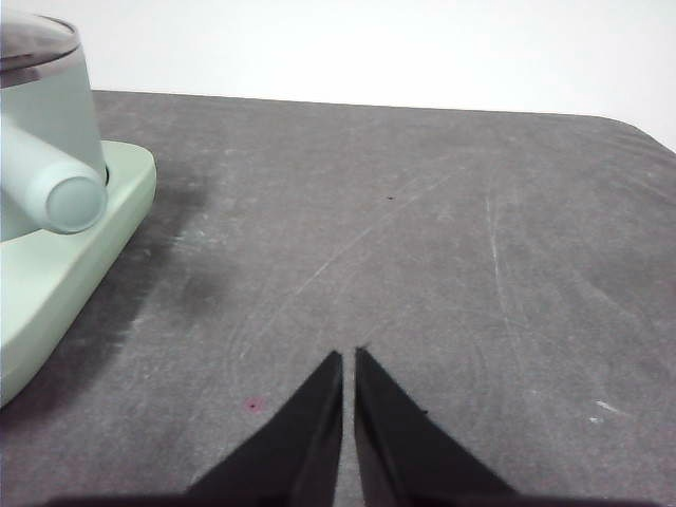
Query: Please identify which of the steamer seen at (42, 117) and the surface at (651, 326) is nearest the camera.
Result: The steamer seen at (42, 117).
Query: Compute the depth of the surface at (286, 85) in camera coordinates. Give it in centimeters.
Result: About 65.9 centimeters.
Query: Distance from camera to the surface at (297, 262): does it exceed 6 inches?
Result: Yes.
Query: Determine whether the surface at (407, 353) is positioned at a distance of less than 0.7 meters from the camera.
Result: Yes.
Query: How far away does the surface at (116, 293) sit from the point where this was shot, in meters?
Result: About 0.312 meters.
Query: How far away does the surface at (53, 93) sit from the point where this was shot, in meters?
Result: About 0.254 meters.
